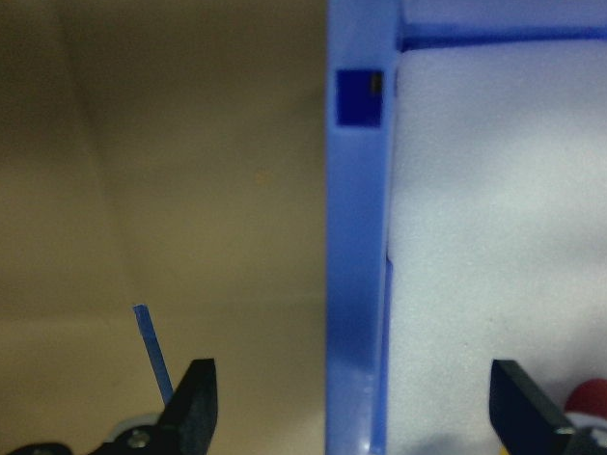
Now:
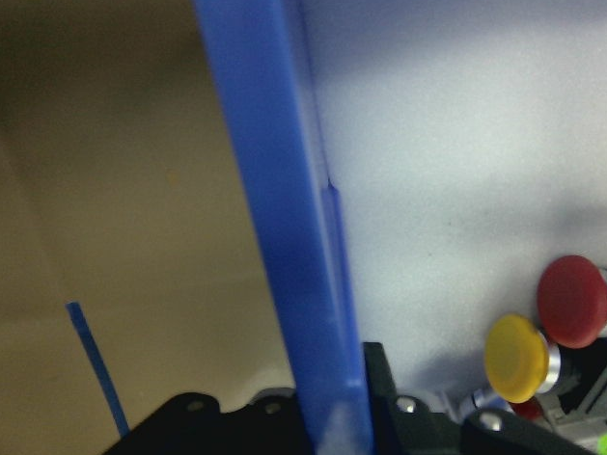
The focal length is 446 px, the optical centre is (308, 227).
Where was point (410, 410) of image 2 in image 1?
on the gripper
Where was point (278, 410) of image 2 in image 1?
on the gripper
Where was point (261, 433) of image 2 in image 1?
on the gripper
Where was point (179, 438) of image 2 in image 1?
on the gripper
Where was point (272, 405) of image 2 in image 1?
on the gripper
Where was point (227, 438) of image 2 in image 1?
on the gripper
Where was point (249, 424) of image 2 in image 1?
on the gripper
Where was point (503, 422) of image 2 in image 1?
on the gripper
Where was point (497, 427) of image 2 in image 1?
on the gripper
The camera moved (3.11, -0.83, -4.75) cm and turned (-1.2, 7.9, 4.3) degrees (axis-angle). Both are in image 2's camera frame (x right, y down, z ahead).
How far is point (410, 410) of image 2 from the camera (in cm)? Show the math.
In image 1: it moves with the camera, so can't triangulate
Depth ≈ 11.2 cm
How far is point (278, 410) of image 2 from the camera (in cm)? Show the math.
In image 1: it moves with the camera, so can't triangulate
Depth ≈ 11.3 cm
